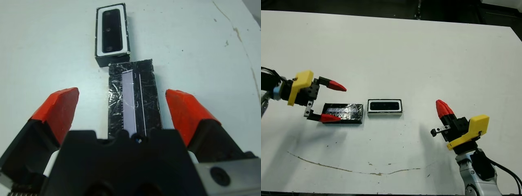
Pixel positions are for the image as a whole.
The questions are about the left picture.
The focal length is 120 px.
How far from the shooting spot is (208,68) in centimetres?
17.3

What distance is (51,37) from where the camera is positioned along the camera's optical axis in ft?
0.769

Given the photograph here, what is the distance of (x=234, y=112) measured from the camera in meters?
0.148

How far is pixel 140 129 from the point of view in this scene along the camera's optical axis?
0.126m

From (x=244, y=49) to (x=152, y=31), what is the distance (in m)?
0.143

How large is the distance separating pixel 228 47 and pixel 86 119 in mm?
235

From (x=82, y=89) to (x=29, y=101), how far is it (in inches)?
3.32

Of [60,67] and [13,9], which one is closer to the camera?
[60,67]

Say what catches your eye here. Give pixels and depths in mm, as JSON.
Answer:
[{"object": "lid", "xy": [133, 98], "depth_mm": 139}]

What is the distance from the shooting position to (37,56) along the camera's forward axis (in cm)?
21.9

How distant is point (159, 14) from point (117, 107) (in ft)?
0.658

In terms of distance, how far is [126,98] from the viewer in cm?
14.1

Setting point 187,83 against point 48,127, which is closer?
point 48,127

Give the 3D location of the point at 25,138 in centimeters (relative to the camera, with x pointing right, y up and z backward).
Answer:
(-5.0, -1.8, -6.2)

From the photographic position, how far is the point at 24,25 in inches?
10.13

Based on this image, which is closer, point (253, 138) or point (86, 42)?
point (253, 138)

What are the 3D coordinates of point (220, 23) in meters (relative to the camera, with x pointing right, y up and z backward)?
(0.164, 0.134, -0.201)

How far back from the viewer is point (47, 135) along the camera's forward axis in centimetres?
7.6
